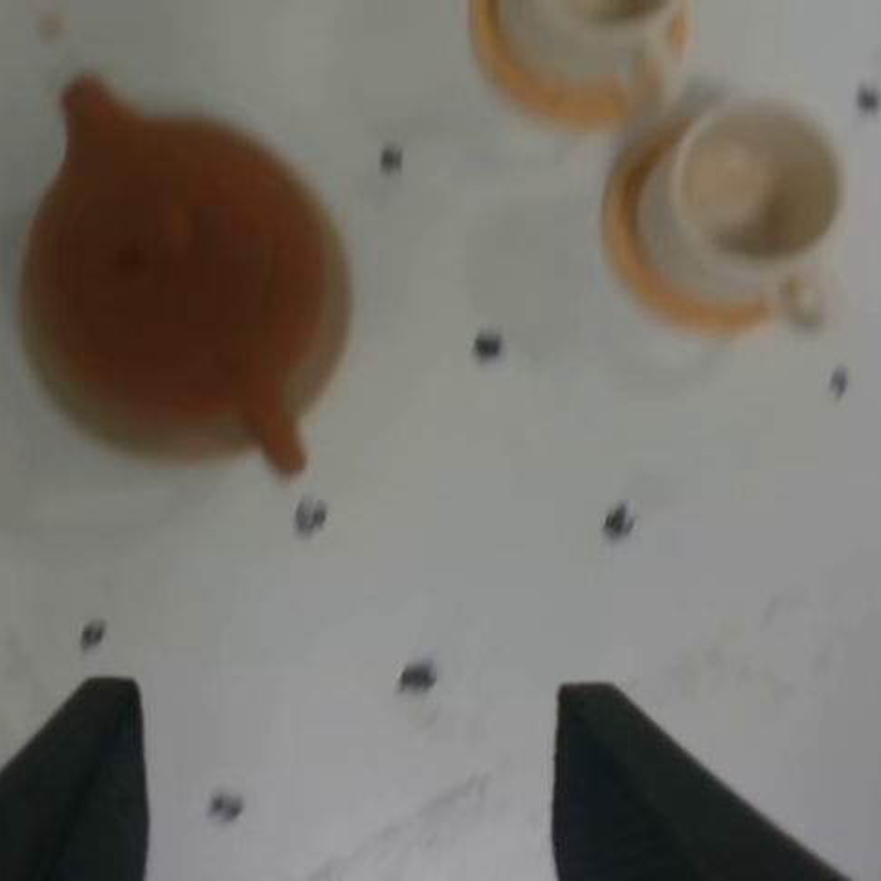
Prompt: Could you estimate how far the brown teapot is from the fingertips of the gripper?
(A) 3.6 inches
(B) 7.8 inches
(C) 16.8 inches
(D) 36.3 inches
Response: (B) 7.8 inches

